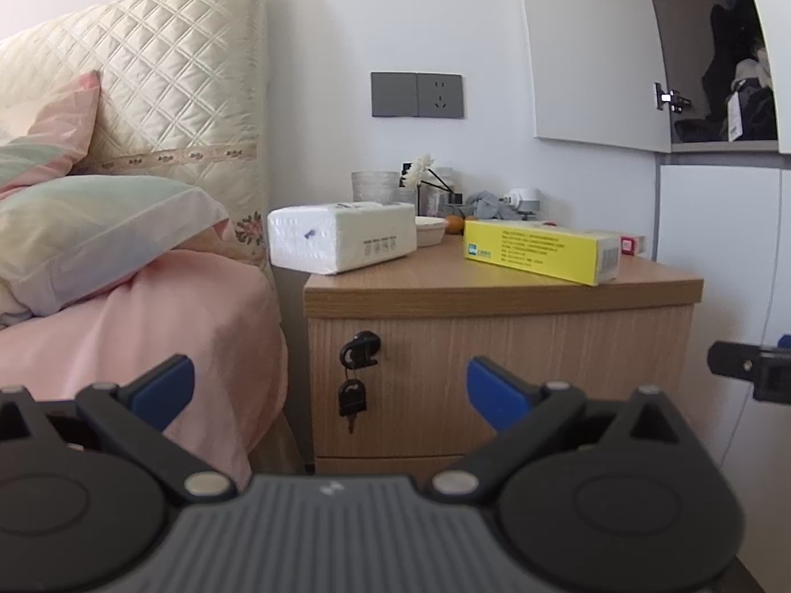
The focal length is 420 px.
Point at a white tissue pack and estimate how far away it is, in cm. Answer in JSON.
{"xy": [341, 236], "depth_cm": 35.9}
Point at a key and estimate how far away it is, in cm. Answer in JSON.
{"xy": [353, 398], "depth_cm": 33.0}
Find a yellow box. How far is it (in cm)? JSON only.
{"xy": [543, 250], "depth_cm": 34.4}
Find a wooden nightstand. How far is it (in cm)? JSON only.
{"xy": [533, 347], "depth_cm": 33.2}
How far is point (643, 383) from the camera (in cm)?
33.2
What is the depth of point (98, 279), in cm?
34.3
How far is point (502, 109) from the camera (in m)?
0.712
